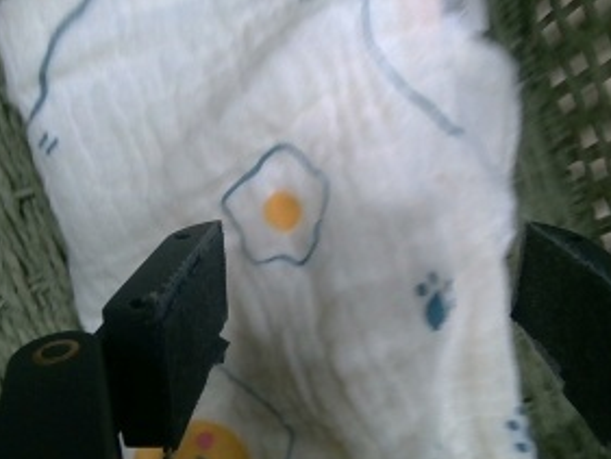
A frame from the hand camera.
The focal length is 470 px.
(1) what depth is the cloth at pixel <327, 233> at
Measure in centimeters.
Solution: 12.3
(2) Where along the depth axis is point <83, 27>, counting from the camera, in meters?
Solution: 0.124
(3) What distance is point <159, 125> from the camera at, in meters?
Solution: 0.127
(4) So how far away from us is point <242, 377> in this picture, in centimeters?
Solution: 13.1
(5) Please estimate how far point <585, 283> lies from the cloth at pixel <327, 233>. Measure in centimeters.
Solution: 6.3
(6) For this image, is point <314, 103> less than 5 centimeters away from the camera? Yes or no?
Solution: no
